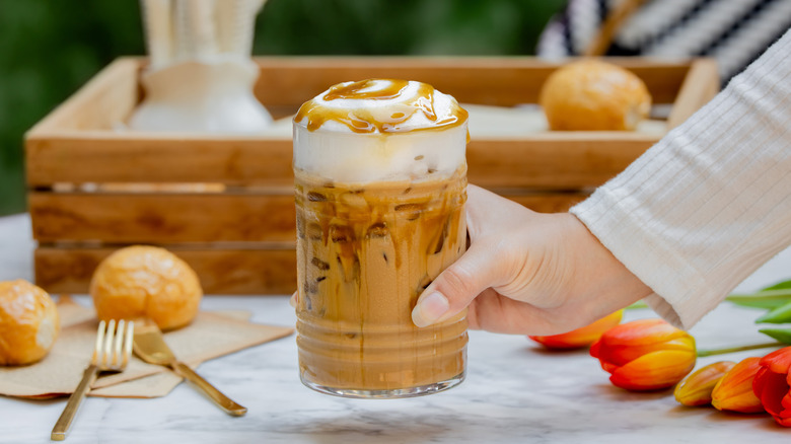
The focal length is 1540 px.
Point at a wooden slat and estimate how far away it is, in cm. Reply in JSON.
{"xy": [275, 157], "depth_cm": 90.6}
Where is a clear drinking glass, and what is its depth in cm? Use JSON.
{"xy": [376, 244], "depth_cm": 65.6}
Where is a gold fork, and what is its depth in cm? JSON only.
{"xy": [99, 363], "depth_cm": 76.4}
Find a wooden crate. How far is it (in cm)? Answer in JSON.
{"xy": [264, 173], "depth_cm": 90.9}
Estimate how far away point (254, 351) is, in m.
0.809
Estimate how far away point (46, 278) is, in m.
0.918
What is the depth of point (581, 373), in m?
0.771
